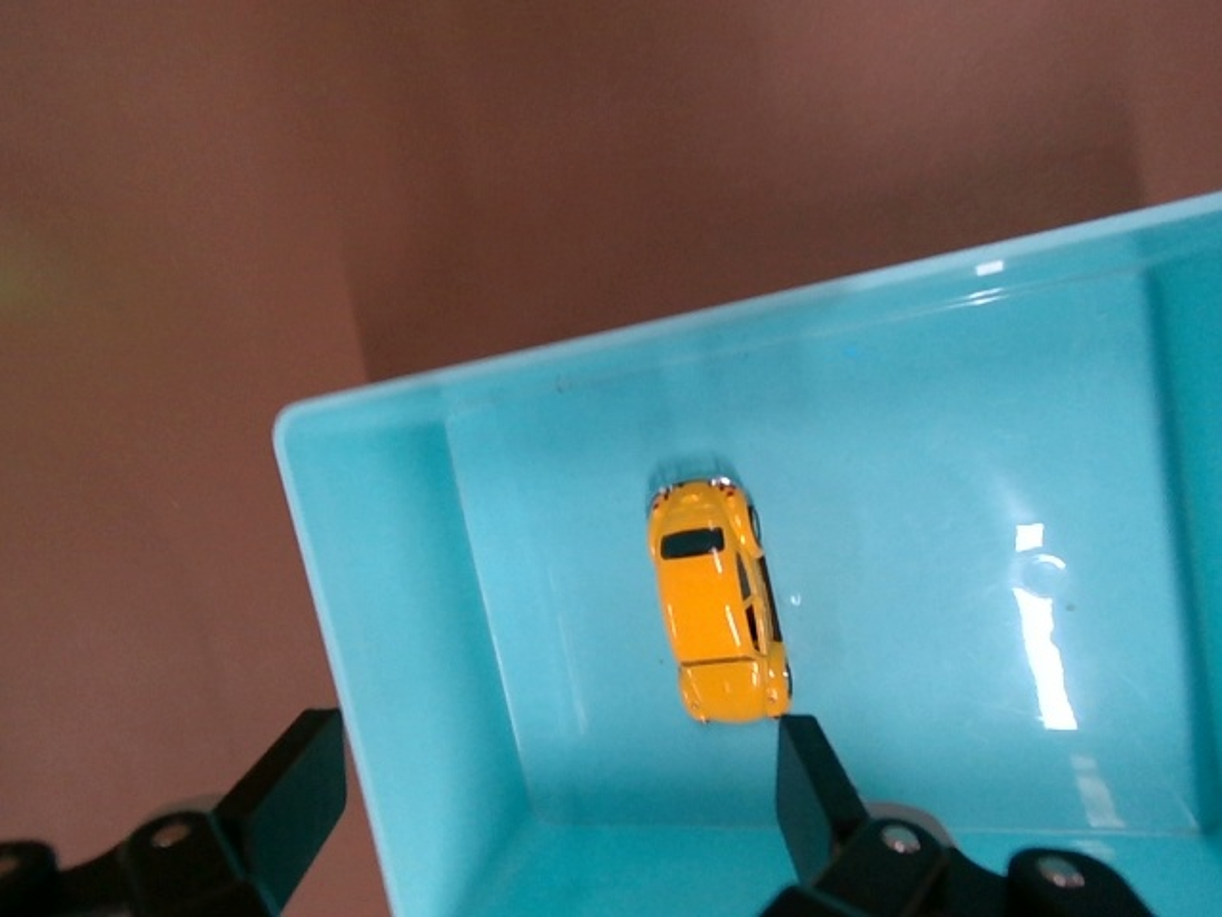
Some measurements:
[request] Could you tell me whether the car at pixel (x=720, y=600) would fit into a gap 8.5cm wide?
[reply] Yes
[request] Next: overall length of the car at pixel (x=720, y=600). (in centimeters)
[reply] Approximately 10.3cm
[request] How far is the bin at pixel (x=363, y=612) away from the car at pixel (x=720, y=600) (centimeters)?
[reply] Approximately 14.2cm
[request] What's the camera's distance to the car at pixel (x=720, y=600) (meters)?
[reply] Approximately 0.298m
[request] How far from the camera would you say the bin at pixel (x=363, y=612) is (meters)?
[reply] Approximately 0.291m
